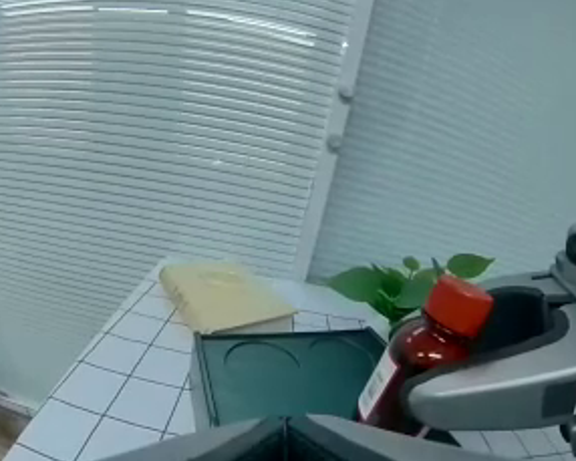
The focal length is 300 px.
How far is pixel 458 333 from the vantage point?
0.130 meters

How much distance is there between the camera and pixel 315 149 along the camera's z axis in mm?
673

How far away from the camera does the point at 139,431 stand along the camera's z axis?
9.80 inches

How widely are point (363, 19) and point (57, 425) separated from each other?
838 mm

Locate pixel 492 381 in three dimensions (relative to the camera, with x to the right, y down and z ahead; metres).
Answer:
(0.086, 0.061, 0.104)

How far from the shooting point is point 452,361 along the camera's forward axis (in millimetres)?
128

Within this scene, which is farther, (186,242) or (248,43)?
(186,242)

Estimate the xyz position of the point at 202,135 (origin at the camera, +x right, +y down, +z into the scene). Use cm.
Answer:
(-18.6, -21.1, 64.8)

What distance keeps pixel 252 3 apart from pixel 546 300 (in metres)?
0.718

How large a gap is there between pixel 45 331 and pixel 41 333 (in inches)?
0.85

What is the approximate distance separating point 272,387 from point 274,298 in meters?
0.233

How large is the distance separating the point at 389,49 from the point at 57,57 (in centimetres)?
75.1

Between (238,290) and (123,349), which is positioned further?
(238,290)

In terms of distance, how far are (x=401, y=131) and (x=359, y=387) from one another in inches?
22.43

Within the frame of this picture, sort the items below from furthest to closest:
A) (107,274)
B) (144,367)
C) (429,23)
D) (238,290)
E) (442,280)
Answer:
(107,274) > (429,23) > (238,290) > (144,367) > (442,280)

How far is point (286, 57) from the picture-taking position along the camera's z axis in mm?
616

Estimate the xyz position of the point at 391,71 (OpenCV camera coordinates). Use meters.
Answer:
(0.228, -0.356, 0.632)

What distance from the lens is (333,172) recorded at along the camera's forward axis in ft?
2.181

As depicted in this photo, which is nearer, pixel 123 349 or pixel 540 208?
pixel 123 349

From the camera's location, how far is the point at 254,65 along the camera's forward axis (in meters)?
0.617

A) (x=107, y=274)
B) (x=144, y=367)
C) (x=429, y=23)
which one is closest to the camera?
(x=144, y=367)

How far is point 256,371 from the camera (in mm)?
294

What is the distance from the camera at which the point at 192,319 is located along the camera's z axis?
424 millimetres
